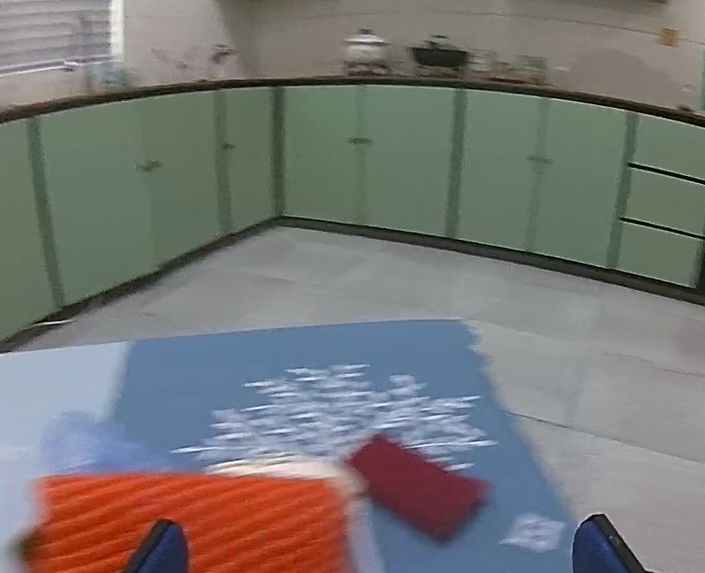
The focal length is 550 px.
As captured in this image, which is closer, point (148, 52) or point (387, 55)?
point (148, 52)

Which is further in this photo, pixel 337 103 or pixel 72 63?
pixel 337 103

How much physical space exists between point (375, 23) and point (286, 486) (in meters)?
3.00

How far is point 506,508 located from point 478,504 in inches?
0.70

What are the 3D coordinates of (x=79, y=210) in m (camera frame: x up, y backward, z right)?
(0.299, -1.736, -0.964)

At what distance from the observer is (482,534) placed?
27.5 cm

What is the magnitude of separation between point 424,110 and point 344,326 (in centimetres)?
196.7

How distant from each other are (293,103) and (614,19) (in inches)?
64.23

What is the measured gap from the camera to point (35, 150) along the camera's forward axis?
1529mm

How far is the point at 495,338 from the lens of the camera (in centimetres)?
163.0

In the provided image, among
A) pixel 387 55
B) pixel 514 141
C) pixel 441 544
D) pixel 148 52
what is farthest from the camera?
pixel 387 55

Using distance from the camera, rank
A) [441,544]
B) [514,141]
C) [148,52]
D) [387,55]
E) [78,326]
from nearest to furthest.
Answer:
1. [441,544]
2. [78,326]
3. [514,141]
4. [148,52]
5. [387,55]

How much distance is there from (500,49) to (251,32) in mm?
1517

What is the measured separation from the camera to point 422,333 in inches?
20.13

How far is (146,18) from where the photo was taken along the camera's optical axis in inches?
93.36

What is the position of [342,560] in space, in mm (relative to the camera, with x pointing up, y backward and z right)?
(-115, -208, -5)

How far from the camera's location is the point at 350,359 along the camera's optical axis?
0.47m

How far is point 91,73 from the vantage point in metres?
2.09

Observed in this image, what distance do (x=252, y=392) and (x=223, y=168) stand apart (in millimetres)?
2114

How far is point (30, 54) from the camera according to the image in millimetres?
1873

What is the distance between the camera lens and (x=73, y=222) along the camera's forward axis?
1722mm

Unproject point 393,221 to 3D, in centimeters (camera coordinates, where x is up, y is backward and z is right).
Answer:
(30.7, -253.1, 19.0)

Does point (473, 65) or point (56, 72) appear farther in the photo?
point (473, 65)
